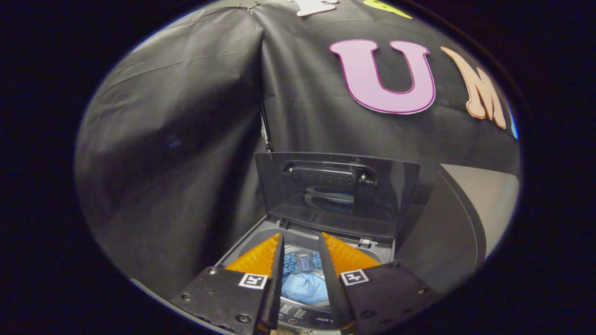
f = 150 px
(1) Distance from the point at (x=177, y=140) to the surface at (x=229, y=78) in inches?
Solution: 9.9 in
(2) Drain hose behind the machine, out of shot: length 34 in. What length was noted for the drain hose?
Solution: The drain hose is noted as 34 in long.
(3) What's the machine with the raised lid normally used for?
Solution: It looks like a top-loading washing machine, which is used for washing clothes.
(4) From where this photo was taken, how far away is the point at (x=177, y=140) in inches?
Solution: 10.9 in
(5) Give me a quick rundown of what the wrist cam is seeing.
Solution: The gripper is pointed at a top-loading machine with its dark lid raised and blue fabric inside. Black cloth hangs behind it, with large colourful cutout letters stuck on, including a purple U and an orange M. The view is a fisheye circle with dark corners.
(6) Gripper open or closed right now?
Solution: Open
